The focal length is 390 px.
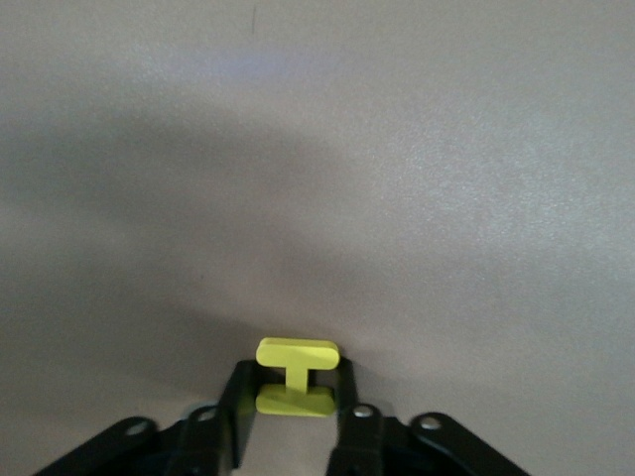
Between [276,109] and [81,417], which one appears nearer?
[276,109]

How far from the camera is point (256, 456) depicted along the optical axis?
163 millimetres

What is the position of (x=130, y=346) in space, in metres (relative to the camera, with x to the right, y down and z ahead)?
(-0.077, 0.043, 0.155)

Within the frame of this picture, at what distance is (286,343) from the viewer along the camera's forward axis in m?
0.15

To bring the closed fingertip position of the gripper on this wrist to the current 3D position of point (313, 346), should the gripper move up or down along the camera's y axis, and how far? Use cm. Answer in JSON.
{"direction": "up", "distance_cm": 1.9}

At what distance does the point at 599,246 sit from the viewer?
14.8 cm

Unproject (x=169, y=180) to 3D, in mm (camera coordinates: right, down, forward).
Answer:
(-57, -22, 144)

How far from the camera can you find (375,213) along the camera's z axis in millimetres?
146

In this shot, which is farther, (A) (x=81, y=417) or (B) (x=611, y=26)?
(A) (x=81, y=417)

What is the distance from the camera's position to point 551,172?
0.470 ft

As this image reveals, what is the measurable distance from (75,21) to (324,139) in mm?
97

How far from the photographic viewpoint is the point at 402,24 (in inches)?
5.30

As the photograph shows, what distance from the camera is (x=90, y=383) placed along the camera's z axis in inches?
6.21

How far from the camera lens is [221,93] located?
0.14 metres

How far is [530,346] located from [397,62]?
123 mm

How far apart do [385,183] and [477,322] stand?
6.7 centimetres

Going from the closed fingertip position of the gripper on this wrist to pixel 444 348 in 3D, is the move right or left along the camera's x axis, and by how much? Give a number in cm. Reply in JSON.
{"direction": "right", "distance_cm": 6.2}

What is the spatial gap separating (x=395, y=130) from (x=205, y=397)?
5.14 inches

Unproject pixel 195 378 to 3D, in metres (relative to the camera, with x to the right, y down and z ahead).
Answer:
(-0.051, 0.057, 0.157)

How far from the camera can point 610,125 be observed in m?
0.14

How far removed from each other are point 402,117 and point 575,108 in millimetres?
64

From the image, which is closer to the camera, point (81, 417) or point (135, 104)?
point (135, 104)

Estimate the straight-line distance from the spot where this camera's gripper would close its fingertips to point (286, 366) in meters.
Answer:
0.02

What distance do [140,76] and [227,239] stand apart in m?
0.07

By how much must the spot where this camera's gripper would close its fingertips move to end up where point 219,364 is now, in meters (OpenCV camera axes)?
(-0.030, -0.009, -0.008)
